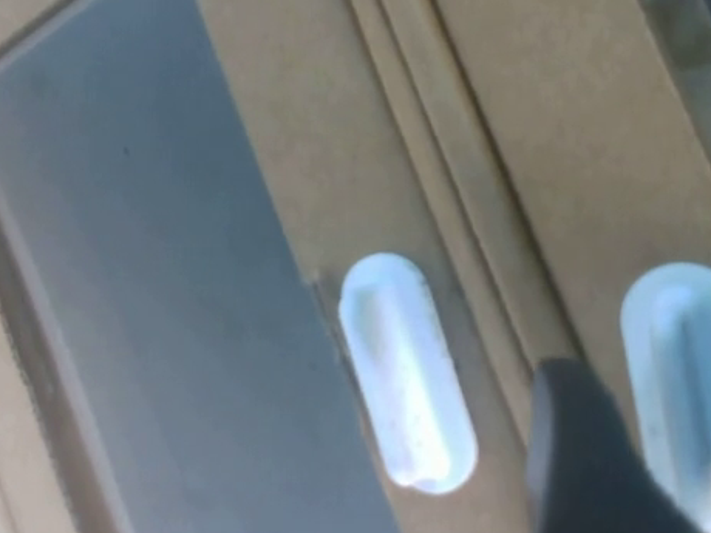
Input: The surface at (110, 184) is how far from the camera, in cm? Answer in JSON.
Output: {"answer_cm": 18.4}
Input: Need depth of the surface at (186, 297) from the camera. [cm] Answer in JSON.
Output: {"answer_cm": 17.8}
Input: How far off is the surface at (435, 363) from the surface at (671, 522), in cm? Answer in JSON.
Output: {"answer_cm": 7.1}
